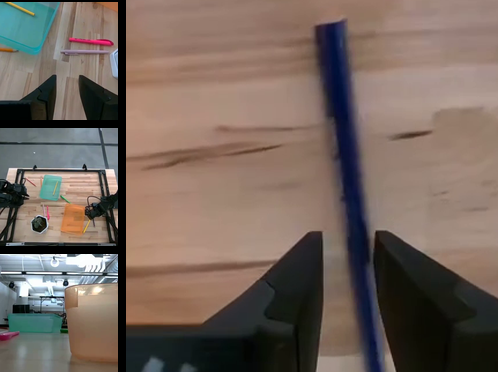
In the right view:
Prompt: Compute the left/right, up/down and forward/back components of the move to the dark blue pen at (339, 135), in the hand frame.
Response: left: 0.2 inches, then up: 1.3 inches, then forward: 0.1 inches

